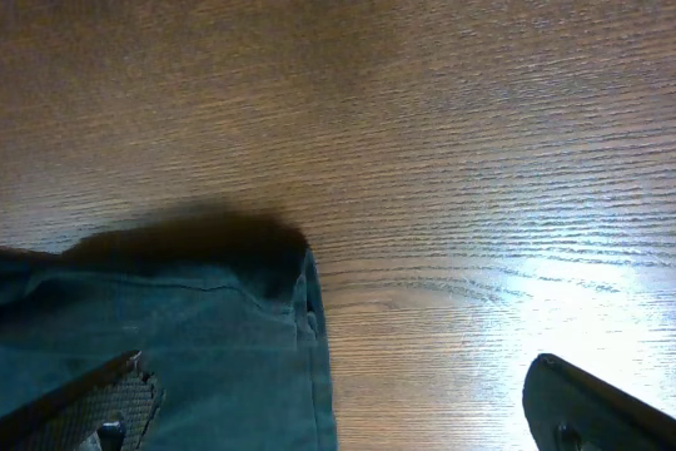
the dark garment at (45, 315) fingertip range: 21 cm
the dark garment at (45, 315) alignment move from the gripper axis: left: 16 cm and down: 7 cm
